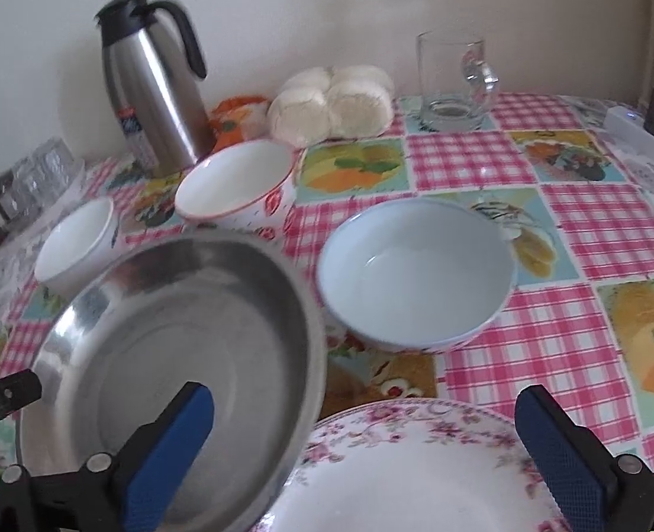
depth reading for the floral plate at pixel (414, 513)	15.2 centimeters
camera distance point (124, 211) minus point (184, 36)	8.7 centimeters
point (143, 416) camera depth	19.7 centimeters
deeper object, point (204, 224) vs point (311, 31)	point (311, 31)
nearest to cam (point (123, 81)|point (564, 451))	point (564, 451)
est. distance point (143, 416) to the floral plate at pixel (414, 513)	17.1 centimeters
Euclidean point (184, 36)–point (311, 31)	20.9 centimeters
